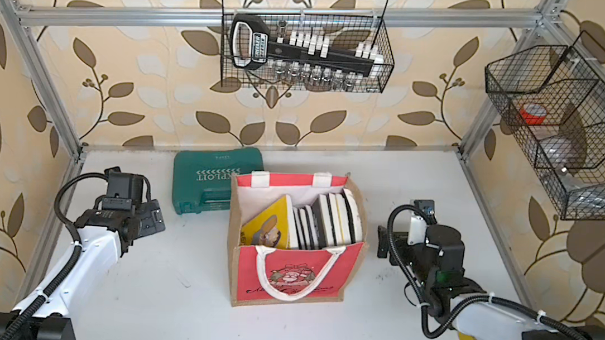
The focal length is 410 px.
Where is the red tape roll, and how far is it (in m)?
(532, 113), 0.818 m
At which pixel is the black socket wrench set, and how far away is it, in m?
(298, 59), 0.866 m
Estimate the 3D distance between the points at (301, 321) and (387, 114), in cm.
63.8
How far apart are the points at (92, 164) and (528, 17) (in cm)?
115.9
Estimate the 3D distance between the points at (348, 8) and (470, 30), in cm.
30.4
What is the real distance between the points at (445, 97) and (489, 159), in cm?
22.5
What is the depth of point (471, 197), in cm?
110.9
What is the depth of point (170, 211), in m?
1.073
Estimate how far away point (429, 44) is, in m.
0.985
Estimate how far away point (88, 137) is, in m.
1.229
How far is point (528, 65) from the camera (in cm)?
94.7
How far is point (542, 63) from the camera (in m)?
0.949
